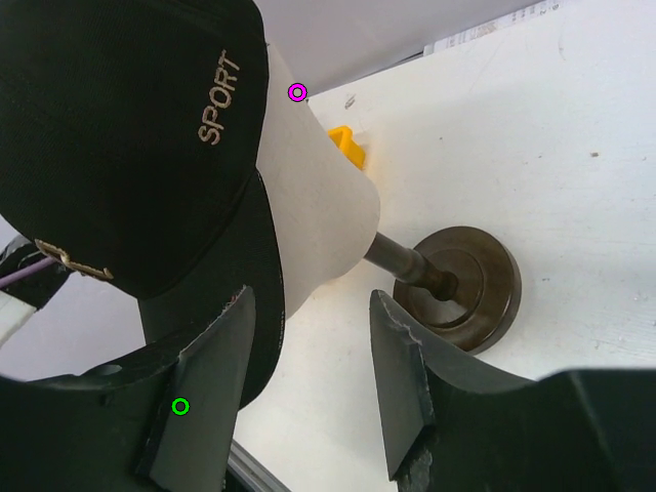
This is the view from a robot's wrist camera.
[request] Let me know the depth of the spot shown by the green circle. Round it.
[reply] 7cm
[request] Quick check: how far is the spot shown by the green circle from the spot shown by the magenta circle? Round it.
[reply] 20cm
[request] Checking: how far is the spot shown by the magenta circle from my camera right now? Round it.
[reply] 24cm
